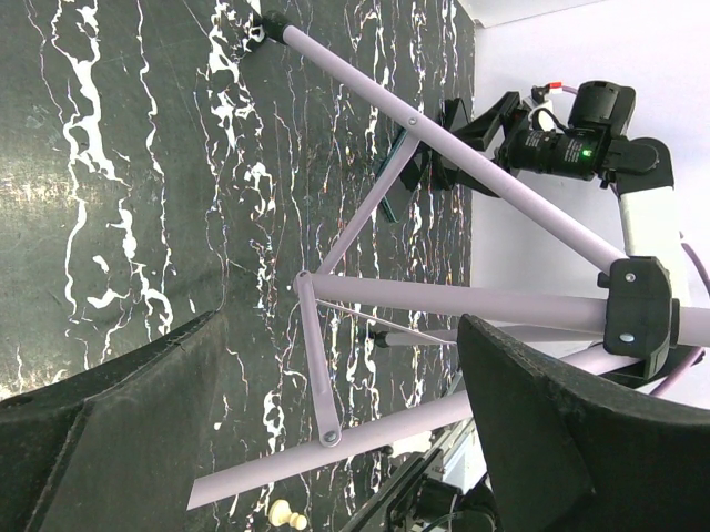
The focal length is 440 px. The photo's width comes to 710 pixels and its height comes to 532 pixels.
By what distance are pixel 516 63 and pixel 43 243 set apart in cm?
82.5

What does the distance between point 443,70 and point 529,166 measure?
0.203m

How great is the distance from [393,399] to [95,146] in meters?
0.463

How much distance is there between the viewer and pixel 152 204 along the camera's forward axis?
0.267m

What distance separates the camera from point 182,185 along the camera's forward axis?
284 millimetres

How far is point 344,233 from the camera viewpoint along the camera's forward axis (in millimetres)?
327

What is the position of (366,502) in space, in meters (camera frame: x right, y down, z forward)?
(0.024, 0.288, 0.532)

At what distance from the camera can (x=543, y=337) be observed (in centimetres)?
28.8

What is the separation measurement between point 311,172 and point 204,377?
0.296 m

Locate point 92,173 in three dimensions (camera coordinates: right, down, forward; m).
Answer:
(-0.139, -0.053, 0.235)

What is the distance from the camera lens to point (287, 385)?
0.389 meters

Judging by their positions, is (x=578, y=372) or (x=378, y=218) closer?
(x=578, y=372)

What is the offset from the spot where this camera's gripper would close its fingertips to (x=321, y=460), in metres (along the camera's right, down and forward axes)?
(-0.011, 0.078, 0.068)

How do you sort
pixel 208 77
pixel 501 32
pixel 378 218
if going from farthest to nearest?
pixel 501 32 → pixel 378 218 → pixel 208 77

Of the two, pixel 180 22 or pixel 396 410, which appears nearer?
pixel 180 22

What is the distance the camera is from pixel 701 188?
0.658 meters

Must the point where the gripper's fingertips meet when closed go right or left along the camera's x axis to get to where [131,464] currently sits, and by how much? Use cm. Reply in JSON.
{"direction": "left", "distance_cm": 4.1}

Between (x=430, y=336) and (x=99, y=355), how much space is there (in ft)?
0.931

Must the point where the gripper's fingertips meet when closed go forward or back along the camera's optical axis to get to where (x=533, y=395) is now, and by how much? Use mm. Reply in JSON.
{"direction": "back", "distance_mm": 57}

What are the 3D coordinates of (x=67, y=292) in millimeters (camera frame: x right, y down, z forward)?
(-148, 12, 228)

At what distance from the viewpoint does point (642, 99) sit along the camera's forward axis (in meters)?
0.692

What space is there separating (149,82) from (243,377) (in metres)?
0.218

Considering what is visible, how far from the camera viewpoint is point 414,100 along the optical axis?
1.901 ft

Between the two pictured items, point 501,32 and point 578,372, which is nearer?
point 578,372

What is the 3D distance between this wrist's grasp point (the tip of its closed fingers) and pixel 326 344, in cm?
29.3

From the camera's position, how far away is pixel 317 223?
1.351ft

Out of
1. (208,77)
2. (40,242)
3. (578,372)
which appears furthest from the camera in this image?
(208,77)
